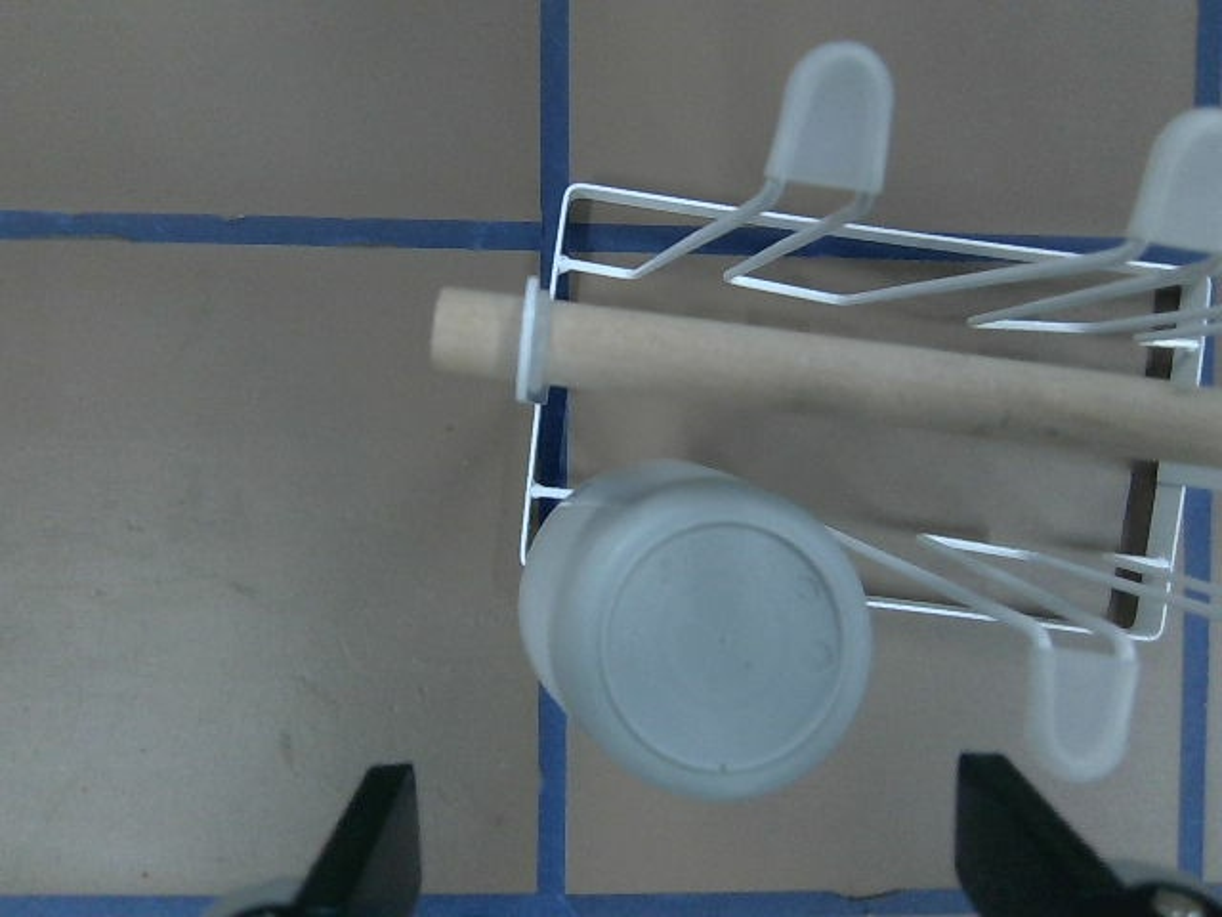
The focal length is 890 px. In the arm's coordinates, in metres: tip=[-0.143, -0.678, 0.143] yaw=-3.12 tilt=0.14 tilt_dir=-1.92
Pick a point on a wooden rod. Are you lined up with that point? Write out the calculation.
Wooden rod: at (604, 348)
Spot straight below the gripper: (680, 778)
Error right in the picture ≈ -0.012 m
Error up in the picture ≈ 0.074 m
Picture right, in the arm's axes = (cos(yaw), sin(yaw)) = (cos(-3.12), sin(-3.12)) = (-1.000, -0.022)
Picture up, in the arm's axes = (-sin(yaw), cos(yaw)) = (0.022, -1.000)
Move = error right × picture right + error up × picture up = -0.012 × (-1.000, -0.022) + 0.074 × (0.022, -1.000) = (0.014, -0.074) m
Goal = tip + move = (-0.143, -0.678) + (0.014, -0.074) = (-0.129, -0.752) m
Distance to move = √(0.014² + (-0.074)²) = 0.075 m
Lined up (within 0.02 m)? 0.075 ≥ 0.02, so no
